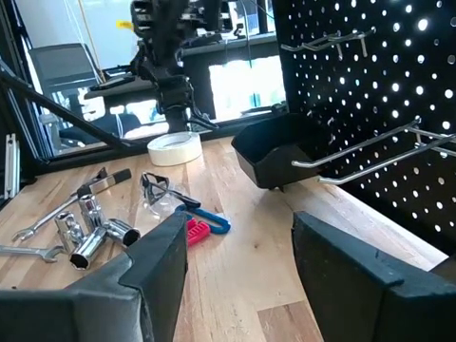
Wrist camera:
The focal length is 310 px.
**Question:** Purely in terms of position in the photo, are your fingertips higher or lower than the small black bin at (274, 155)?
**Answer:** lower

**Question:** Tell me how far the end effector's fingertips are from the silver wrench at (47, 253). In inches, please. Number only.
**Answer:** 15.4

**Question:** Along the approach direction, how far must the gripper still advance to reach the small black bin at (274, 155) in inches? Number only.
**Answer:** 11.7

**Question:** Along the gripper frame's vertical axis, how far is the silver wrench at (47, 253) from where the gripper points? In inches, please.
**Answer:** down by 7.5

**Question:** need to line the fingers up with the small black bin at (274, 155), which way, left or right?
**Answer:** right

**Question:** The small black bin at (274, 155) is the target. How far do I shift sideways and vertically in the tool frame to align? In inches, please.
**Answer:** right by 2.8, down by 2.6

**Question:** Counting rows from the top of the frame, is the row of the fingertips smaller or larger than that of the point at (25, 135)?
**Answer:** larger

